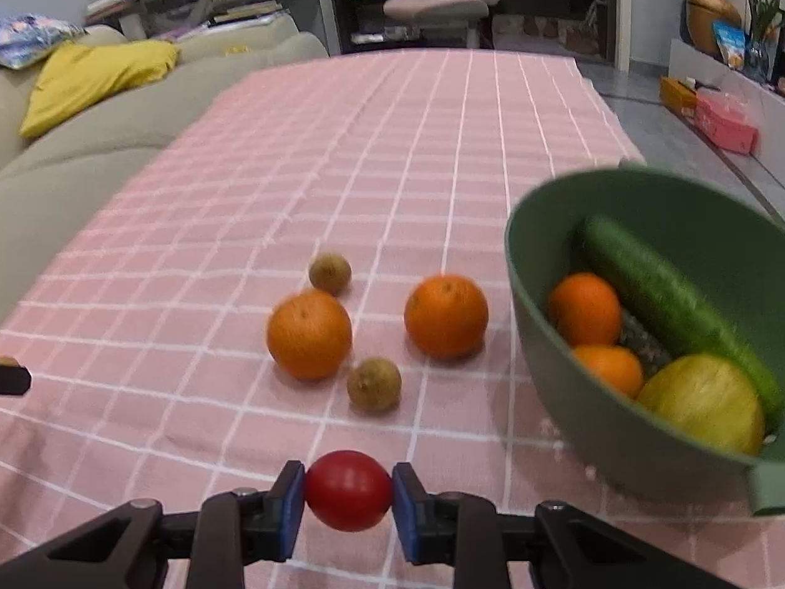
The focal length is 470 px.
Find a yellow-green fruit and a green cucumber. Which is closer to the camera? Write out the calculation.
Yellow-green fruit: pixel (375, 380), depth ~ 23.5 cm
Green cucumber: pixel (659, 295), depth ~ 20.9 cm
Compare the depths: 20.9 < 23.5
Closer to the camera: green cucumber
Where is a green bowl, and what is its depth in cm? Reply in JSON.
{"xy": [736, 253], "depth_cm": 21.7}
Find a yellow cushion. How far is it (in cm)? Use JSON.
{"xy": [80, 75], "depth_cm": 103.0}
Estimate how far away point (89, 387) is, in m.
0.30
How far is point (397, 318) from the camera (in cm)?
29.9
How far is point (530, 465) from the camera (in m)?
0.22
